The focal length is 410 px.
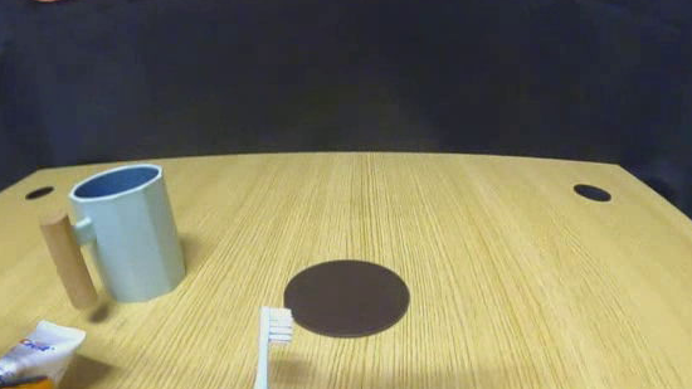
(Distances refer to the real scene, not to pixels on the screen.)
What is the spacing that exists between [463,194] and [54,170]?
2.203ft

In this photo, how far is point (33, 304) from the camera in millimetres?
247

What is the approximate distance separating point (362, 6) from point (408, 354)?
1.534 ft

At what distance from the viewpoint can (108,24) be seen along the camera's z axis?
0.507 m

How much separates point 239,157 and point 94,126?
0.942 ft

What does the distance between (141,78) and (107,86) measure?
0.237 feet

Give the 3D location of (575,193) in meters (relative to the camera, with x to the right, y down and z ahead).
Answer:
(0.298, -0.013, 0.457)

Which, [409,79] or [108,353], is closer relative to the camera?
[108,353]

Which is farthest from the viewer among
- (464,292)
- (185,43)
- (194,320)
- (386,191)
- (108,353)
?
(185,43)

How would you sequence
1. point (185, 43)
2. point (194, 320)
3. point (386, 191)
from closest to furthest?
1. point (194, 320)
2. point (386, 191)
3. point (185, 43)

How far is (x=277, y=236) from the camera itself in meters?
0.359

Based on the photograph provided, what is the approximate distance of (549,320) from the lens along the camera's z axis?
0.245m

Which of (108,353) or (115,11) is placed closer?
(108,353)

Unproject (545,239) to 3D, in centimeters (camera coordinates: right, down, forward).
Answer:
(19.4, 4.1, 35.1)

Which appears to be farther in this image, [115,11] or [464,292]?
[115,11]

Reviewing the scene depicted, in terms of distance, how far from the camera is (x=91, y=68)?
54.5cm

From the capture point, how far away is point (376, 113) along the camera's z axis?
0.562 metres

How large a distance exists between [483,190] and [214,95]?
0.406m

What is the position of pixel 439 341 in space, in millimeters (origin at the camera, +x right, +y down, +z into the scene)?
(62, 101, 231)

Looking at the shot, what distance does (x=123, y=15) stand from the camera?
50.0cm

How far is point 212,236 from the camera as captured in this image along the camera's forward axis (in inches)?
14.17

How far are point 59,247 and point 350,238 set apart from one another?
238mm

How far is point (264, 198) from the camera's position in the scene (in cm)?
44.3
